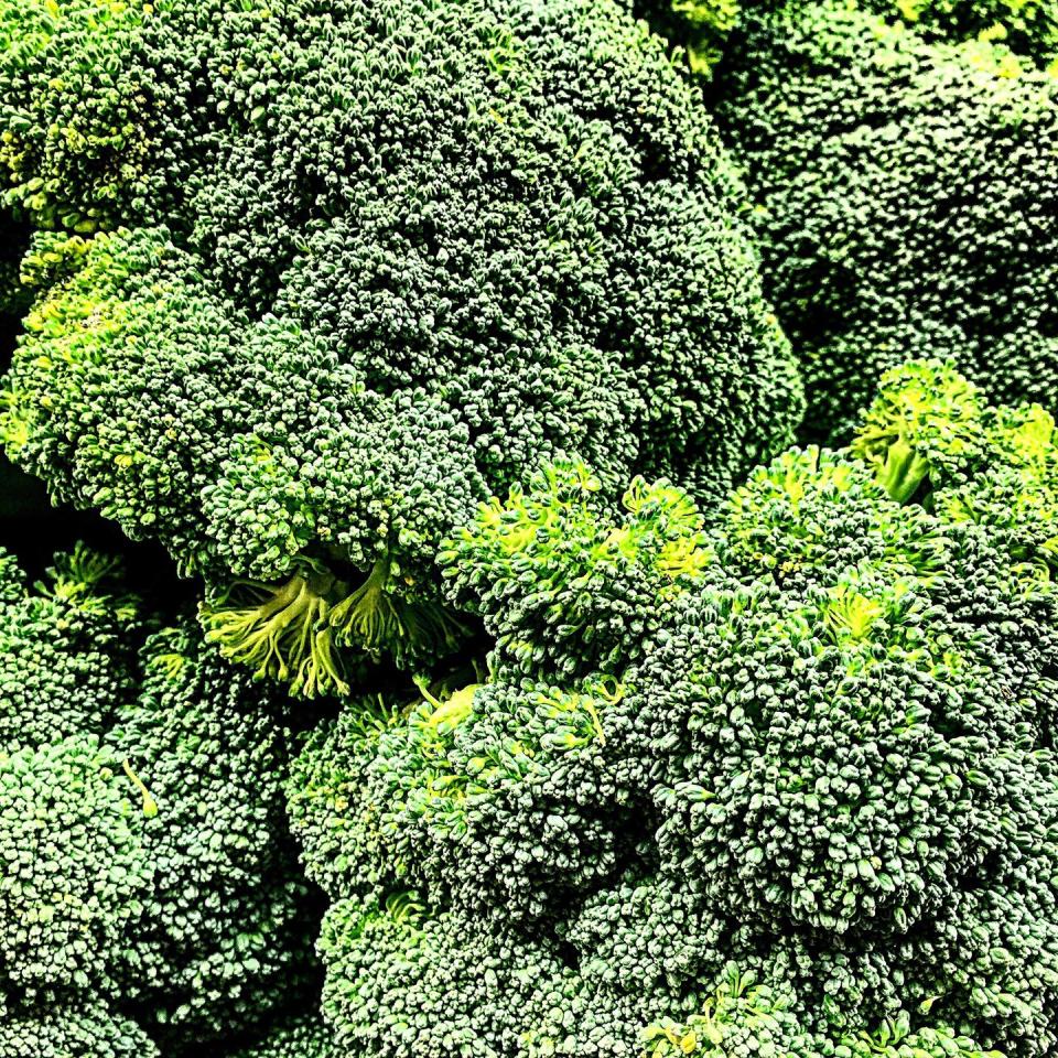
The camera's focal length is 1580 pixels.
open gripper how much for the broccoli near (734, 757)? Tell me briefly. 0.112 meters, roughly.
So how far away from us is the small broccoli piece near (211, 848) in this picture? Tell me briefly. I'd say 0.252 meters.
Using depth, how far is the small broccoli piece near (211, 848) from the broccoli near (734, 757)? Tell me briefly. Approximately 0.090 meters.
